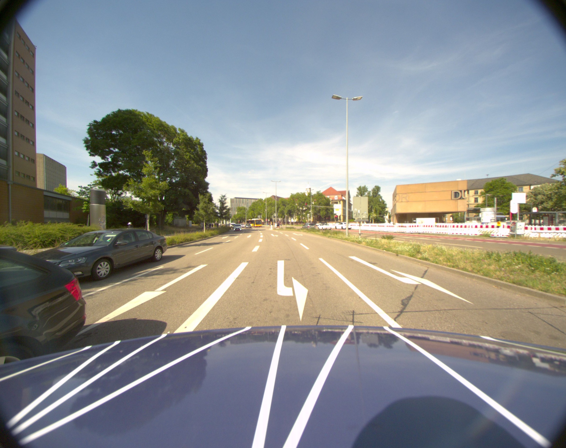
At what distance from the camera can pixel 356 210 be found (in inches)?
581

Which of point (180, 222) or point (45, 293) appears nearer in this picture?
point (45, 293)

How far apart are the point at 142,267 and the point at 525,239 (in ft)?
77.6

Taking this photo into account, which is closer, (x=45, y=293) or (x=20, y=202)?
(x=45, y=293)

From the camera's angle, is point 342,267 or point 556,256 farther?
point 556,256

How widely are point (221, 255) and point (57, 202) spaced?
87.1 ft

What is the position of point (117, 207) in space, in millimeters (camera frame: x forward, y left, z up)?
(35156, 29429, 3308)

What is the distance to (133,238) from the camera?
745 centimetres

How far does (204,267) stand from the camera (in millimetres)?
7723

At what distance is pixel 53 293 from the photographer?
6.85 feet

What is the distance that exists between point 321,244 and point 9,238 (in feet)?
60.6

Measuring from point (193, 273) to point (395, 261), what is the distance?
7.52 m

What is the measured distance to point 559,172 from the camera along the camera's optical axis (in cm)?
5820

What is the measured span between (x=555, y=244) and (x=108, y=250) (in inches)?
911

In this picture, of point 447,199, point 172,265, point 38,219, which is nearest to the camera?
point 172,265

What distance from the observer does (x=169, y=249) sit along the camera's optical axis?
13.6 meters

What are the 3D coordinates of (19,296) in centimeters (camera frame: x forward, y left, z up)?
(189, 252, -67)

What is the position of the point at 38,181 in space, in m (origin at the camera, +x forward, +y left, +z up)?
(41.52, 51.27, 9.22)

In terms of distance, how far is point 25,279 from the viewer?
1956 millimetres

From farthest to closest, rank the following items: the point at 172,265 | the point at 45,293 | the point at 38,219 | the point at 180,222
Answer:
the point at 180,222 > the point at 38,219 > the point at 172,265 > the point at 45,293

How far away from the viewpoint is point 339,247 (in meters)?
12.0

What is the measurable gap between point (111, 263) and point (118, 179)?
3529 centimetres

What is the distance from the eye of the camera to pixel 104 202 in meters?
16.4
